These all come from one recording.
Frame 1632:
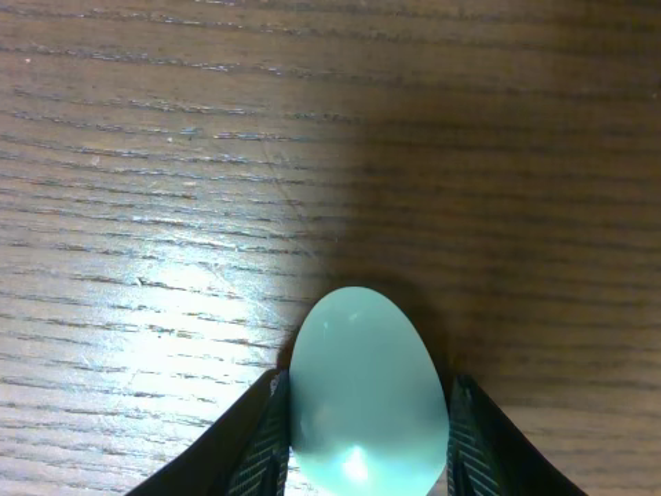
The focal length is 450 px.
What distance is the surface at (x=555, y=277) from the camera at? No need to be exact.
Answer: Relative to the camera, the surface at (x=555, y=277) sits at a depth of 9 centimetres.
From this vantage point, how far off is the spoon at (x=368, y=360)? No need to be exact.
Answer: Seen from the camera, the spoon at (x=368, y=360) lies at a depth of 9 centimetres.
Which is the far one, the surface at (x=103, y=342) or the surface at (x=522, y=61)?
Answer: Of the surface at (x=103, y=342) and the surface at (x=522, y=61), the one farther from the camera is the surface at (x=103, y=342).
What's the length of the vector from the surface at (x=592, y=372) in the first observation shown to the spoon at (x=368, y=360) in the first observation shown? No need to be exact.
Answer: The 3D distance between the surface at (x=592, y=372) in the first observation shown and the spoon at (x=368, y=360) in the first observation shown comes to 5 centimetres.
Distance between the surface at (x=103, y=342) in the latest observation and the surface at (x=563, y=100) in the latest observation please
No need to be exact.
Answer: The distance separating the surface at (x=103, y=342) in the latest observation and the surface at (x=563, y=100) in the latest observation is roughly 11 centimetres.
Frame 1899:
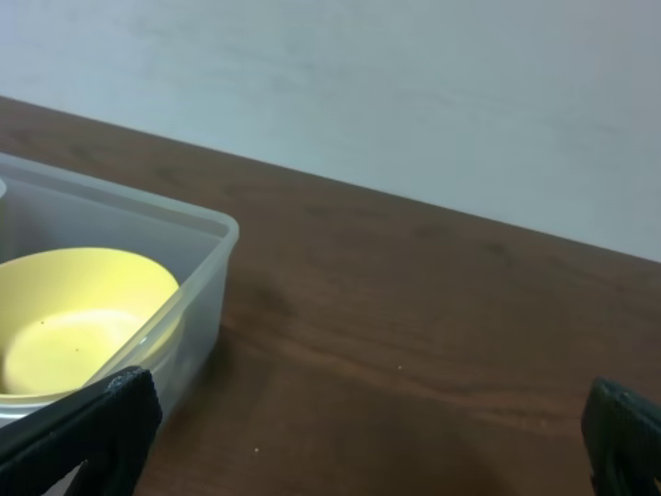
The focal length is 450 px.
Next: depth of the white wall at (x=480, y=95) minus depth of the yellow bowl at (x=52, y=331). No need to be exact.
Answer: The extra depth of the white wall at (x=480, y=95) over the yellow bowl at (x=52, y=331) is 24 centimetres.
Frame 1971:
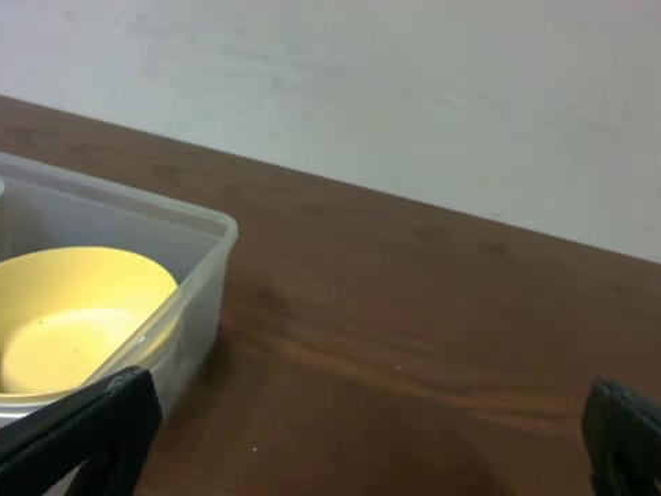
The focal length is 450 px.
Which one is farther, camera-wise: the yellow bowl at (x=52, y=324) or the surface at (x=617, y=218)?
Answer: For the yellow bowl at (x=52, y=324) versus the surface at (x=617, y=218), the deeper object is the surface at (x=617, y=218).
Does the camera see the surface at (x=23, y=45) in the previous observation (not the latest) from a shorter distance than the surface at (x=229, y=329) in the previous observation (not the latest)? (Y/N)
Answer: N
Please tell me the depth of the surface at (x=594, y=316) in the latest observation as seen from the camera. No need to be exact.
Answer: The z-distance from the camera to the surface at (x=594, y=316) in the latest observation is 43 centimetres.
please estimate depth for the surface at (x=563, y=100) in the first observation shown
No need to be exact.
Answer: The surface at (x=563, y=100) in the first observation shown sits 8 centimetres from the camera.
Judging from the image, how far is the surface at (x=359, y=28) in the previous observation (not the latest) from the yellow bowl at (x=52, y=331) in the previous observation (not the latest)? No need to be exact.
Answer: Measured point to point, the surface at (x=359, y=28) in the previous observation (not the latest) and the yellow bowl at (x=52, y=331) in the previous observation (not the latest) are 43 centimetres apart.
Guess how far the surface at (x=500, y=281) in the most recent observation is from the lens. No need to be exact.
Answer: The scene depth at the surface at (x=500, y=281) in the most recent observation is 46 centimetres.
